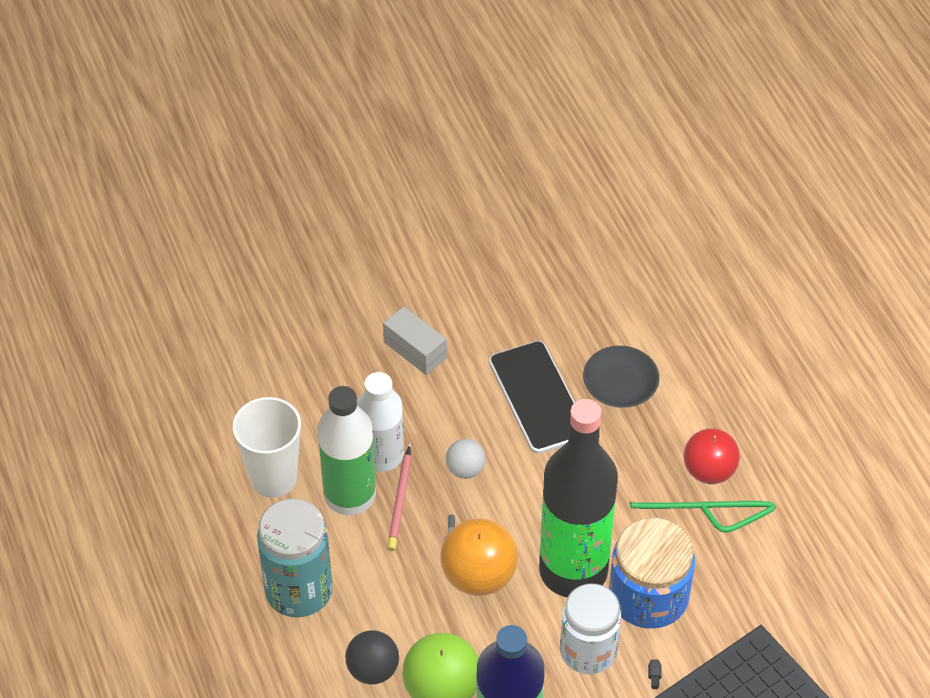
> From where the camera sits, does the bottle at (510, 667) lie nearer than pixel (333, 104)? Yes or no?
Yes.
> How far is the plug at (655, 673) located from pixel (151, 40)? Use a full sentence.
distance from the plug at (655, 673) to pixel (151, 40) is roughly 3.7 ft
> Under 3 ft from the camera, the plug at (655, 673)? Yes or no?
No.
> From the camera, how far is pixel (589, 635)? Use a full sentence.
Pixel (589, 635) sits 7.4 ft from the camera.
> Which one is farther, camera-wise: the phone at (535, 394) or pixel (584, 433)? Use a full sentence.
Between the phone at (535, 394) and pixel (584, 433), the greater distance from the camera belongs to the phone at (535, 394).
> Nearer to camera: pixel (266, 653), or pixel (151, 40)? Use a full sentence.
Pixel (266, 653) and pixel (151, 40) differ in depth, and the closer of them is pixel (266, 653).
> I'm wondering how far the bottle at (510, 667) is from the phone at (535, 394). Use a full sentence.
The direct distance between the phone at (535, 394) and the bottle at (510, 667) works out to 1.5 ft.
